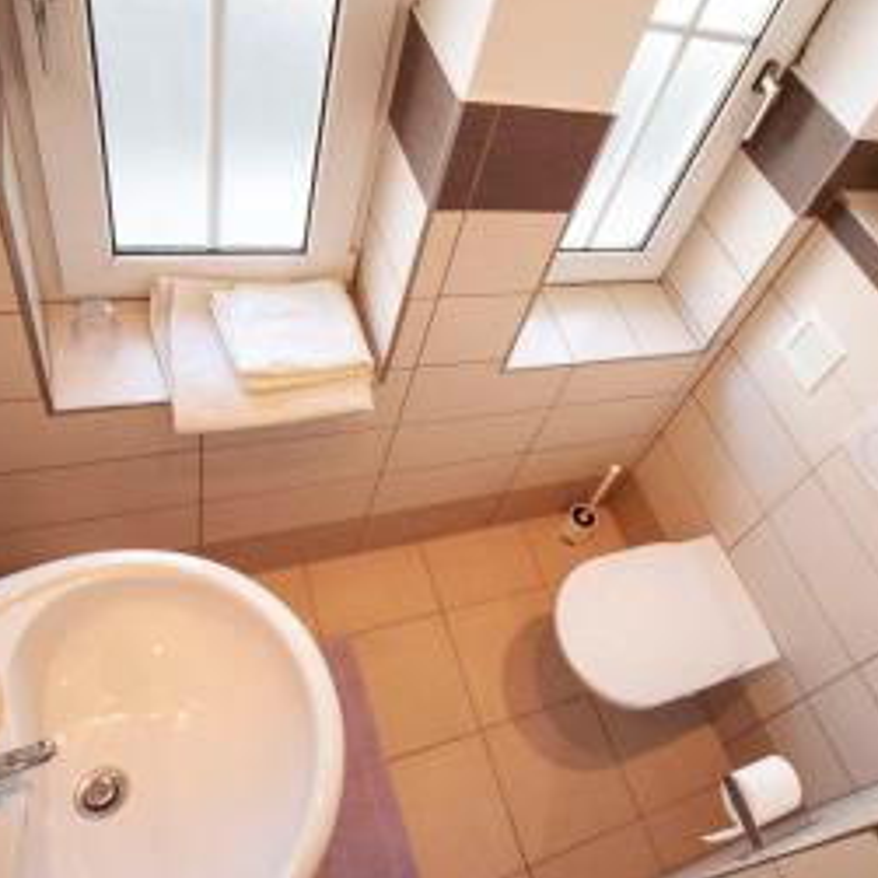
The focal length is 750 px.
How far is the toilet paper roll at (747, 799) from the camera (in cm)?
144.6
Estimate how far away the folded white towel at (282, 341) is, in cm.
144.7
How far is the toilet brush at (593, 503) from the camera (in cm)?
233.1
